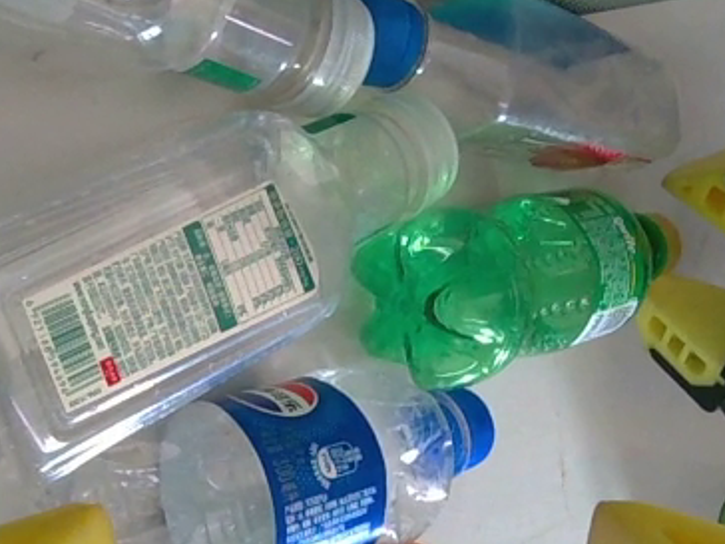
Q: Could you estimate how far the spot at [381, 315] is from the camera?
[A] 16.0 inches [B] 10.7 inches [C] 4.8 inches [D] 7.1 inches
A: [B] 10.7 inches
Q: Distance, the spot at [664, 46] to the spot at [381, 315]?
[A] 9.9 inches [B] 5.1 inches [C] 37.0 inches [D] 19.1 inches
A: [A] 9.9 inches
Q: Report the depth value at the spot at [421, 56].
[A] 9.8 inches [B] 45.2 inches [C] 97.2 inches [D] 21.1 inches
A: [A] 9.8 inches
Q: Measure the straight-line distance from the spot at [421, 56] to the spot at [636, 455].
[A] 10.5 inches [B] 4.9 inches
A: [A] 10.5 inches
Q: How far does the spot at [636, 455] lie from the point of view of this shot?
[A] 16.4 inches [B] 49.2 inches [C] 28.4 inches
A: [A] 16.4 inches
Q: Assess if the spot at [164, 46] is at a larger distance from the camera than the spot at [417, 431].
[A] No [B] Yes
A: [A] No
